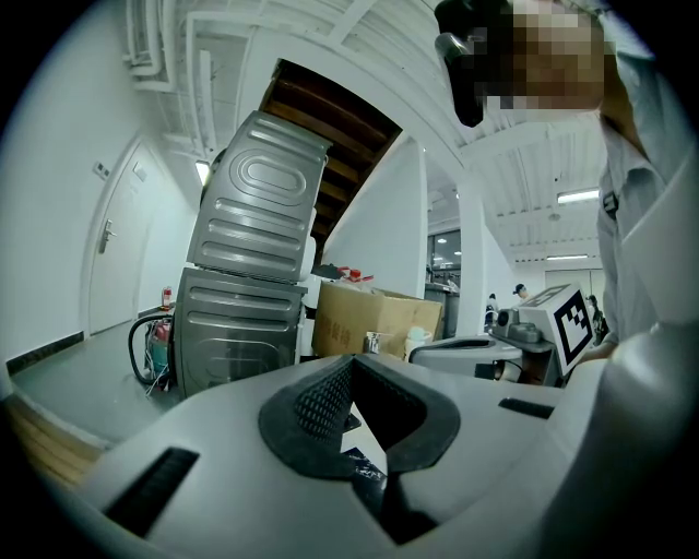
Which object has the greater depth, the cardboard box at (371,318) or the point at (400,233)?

point at (400,233)

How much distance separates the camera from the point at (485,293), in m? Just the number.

1.47

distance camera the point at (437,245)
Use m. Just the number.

6.17

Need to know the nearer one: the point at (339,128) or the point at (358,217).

point at (339,128)

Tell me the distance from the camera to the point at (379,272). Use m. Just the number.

1.48

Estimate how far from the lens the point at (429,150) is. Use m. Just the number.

1.35

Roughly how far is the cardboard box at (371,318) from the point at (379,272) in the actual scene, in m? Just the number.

0.88

